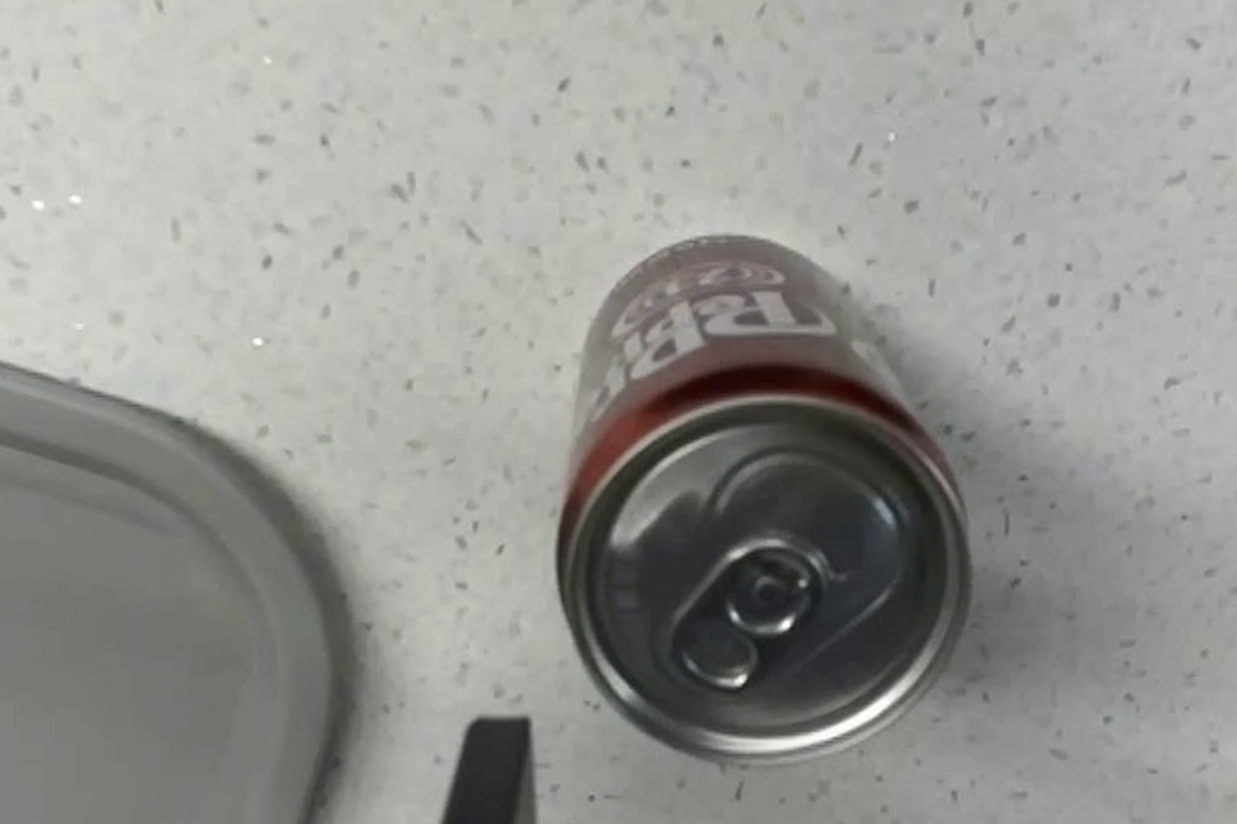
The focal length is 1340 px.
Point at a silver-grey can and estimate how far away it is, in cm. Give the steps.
Pixel: (757, 519)
Opposite edges: (568, 474), (963, 530)
Apparent span = sqrt((963 - 568)^2 + (530 - 474)^2) = 399 px
Actual span: about 5.3 cm
Depth = focal length * actual span / apparent span = 1340 * 5.3 / 399 = 17.8 cm
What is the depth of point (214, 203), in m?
0.26
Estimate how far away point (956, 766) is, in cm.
31.3
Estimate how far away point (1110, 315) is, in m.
0.27
